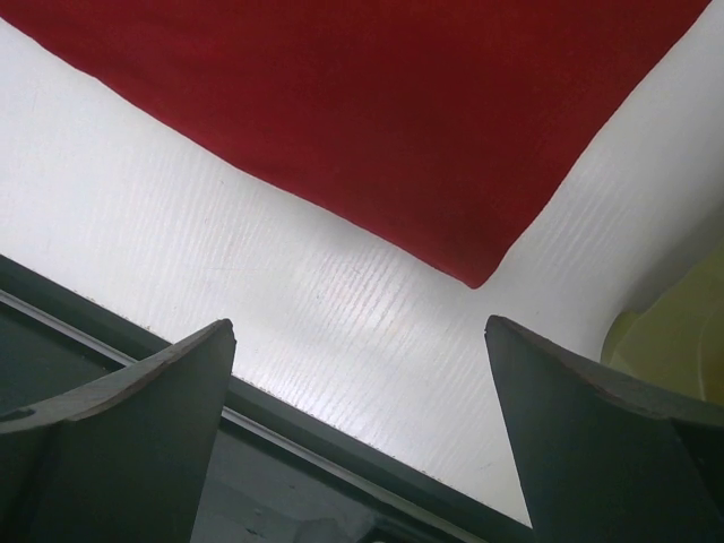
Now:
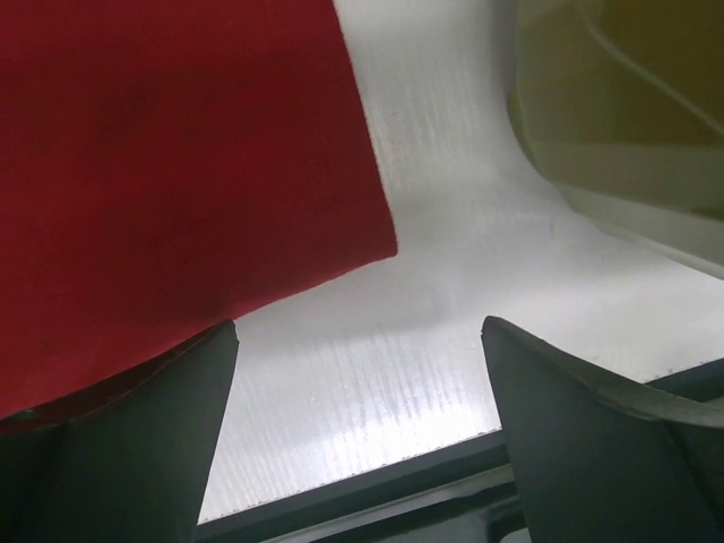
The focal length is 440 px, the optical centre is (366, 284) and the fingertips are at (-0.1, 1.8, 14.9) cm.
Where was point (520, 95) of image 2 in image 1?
[634, 325]
